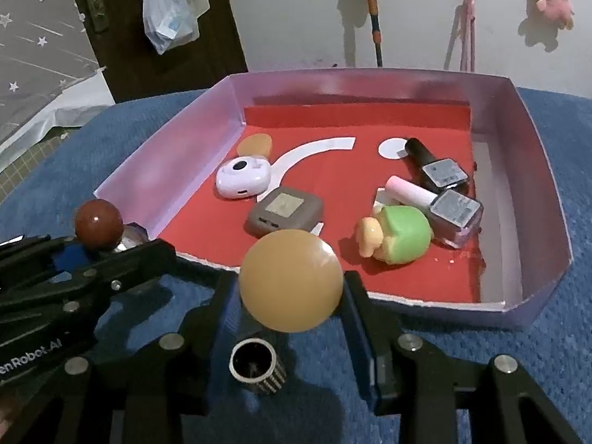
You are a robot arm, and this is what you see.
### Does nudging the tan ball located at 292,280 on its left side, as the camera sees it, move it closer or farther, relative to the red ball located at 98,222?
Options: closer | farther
farther

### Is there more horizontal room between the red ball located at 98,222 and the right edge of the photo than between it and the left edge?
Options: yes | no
yes

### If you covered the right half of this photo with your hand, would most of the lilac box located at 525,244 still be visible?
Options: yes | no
no

